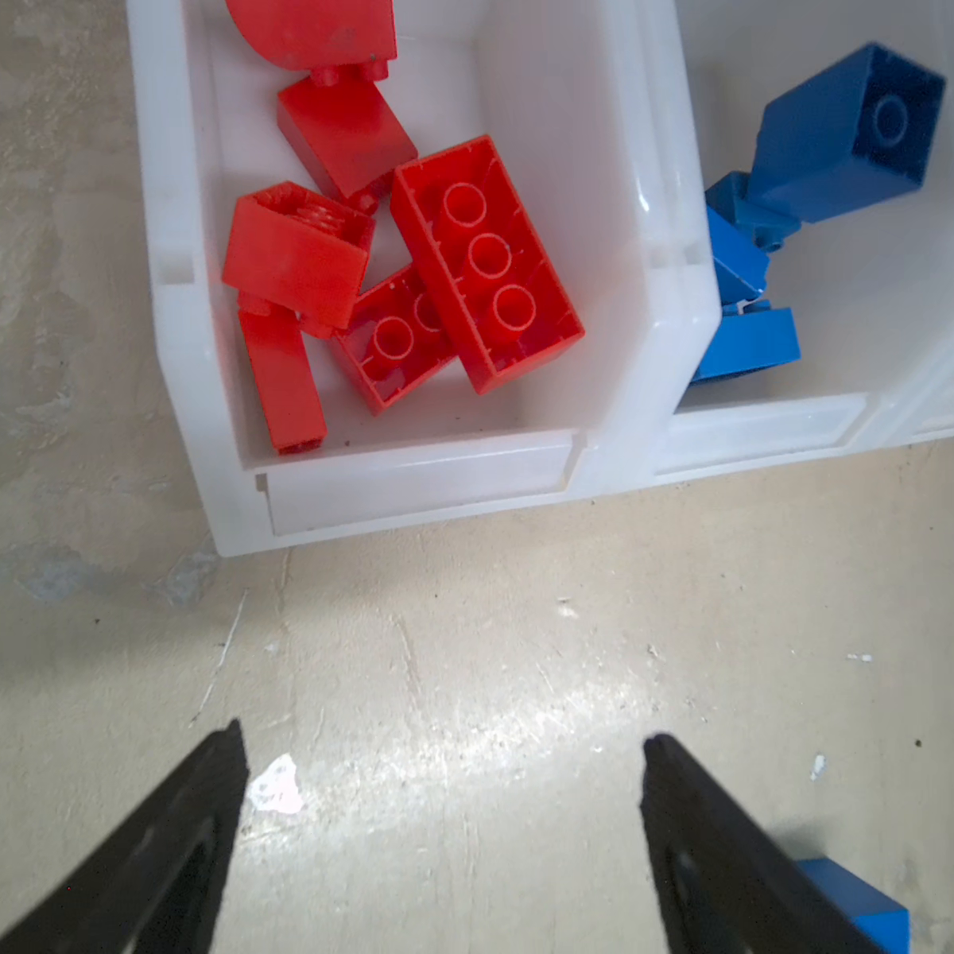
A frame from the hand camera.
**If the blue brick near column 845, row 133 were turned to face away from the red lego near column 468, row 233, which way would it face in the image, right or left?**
right

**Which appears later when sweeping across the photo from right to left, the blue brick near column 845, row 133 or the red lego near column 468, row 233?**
the red lego

